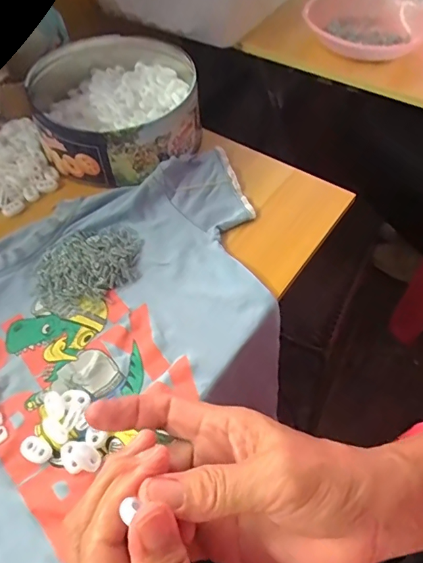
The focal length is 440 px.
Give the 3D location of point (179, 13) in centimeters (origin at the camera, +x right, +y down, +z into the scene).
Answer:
(-5.0, -41.4, 68.2)

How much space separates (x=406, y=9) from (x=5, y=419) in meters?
0.761

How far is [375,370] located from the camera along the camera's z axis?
0.964m

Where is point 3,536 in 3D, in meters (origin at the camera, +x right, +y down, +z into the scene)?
(-0.134, 0.165, 0.286)

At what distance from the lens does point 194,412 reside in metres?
0.245

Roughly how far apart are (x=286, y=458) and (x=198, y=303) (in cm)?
20.6

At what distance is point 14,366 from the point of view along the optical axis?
35.6 centimetres

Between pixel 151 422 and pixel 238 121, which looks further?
pixel 238 121

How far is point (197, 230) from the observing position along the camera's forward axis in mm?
441

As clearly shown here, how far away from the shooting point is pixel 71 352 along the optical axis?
1.198 feet

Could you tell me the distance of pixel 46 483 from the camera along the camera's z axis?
30.3 centimetres

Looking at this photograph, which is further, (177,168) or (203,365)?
(177,168)

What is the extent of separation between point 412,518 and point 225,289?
0.744 ft

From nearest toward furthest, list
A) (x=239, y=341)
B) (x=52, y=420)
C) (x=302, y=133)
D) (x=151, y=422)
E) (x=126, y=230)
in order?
(x=151, y=422)
(x=52, y=420)
(x=239, y=341)
(x=126, y=230)
(x=302, y=133)

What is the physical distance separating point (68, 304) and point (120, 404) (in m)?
0.171

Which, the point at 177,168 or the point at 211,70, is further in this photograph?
the point at 211,70

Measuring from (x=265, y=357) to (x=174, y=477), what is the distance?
8.36 inches

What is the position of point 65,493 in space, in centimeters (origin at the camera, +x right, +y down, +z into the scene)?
(-9.9, 14.4, 30.0)

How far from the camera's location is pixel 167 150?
468mm

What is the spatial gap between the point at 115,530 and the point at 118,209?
0.316 metres

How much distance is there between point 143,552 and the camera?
18.7cm

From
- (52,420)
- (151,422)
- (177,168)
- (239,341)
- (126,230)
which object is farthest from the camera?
(177,168)

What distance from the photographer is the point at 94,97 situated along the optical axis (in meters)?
0.523
